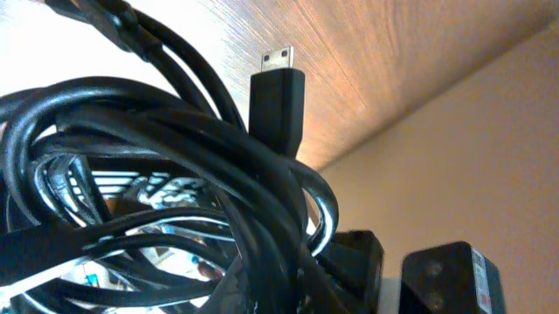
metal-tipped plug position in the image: (x=279, y=87)
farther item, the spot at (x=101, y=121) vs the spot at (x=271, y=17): the spot at (x=271, y=17)
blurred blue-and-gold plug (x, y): not in this picture
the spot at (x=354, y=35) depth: 33 centimetres
